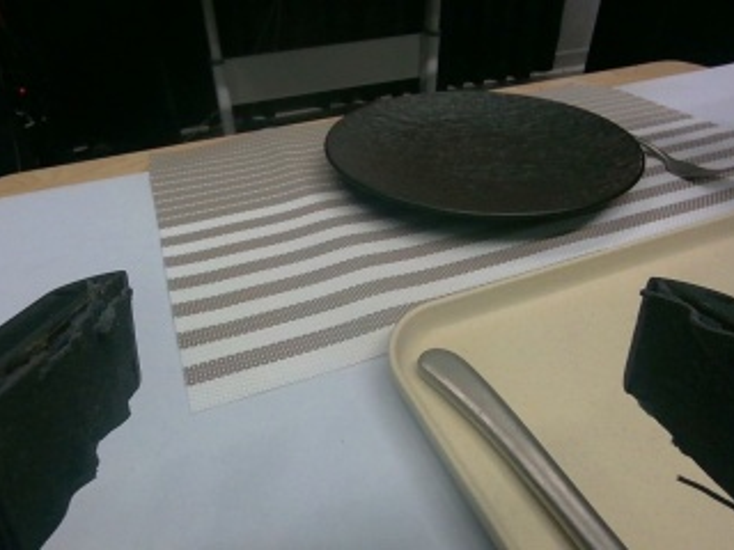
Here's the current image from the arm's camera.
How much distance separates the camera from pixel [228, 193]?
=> Relative to the camera, pixel [228, 193] sits at a depth of 0.340 m.
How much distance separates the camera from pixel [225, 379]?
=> Relative to the camera, pixel [225, 379] sits at a depth of 0.206 m.
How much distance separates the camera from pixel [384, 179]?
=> Relative to the camera, pixel [384, 179] sits at a depth of 0.317 m.
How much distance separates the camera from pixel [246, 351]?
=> Relative to the camera, pixel [246, 351] sits at a depth of 0.219 m.
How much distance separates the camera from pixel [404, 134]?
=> Relative to the camera, pixel [404, 134] sits at a depth of 0.386 m.
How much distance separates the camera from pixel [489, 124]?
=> Relative to the camera, pixel [489, 124] sits at a depth of 0.399 m.
